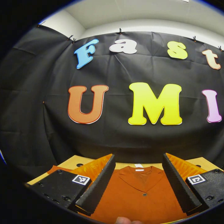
Question: Estimate the distance from the camera to the wooden table @ (75, 162). Tell me briefly.
Answer: The wooden table @ (75, 162) sits 64.8 cm from the camera.

Question: Depth estimate for the point at (180, 68), please. Use a full sentence.
Answer: In this image, the depth of the point at (180, 68) is roughly 51.4 cm.

Question: What's the spatial distance between the wooden table @ (75, 162) and the point at (115, 130)? Use a full sentence.
Answer: A straight line from the wooden table @ (75, 162) to the point at (115, 130) would be 44.1 cm long.

Question: Which of these two is further from the camera: the point at (173, 94), the point at (93, 146)? Use a full sentence.
Answer: Of the point at (173, 94) and the point at (93, 146), the camera is farther from the point at (93, 146).

Question: distance camera the point at (115, 130)
Use a full sentence.
Answer: The range from the camera to the point at (115, 130) is 60.0 cm.

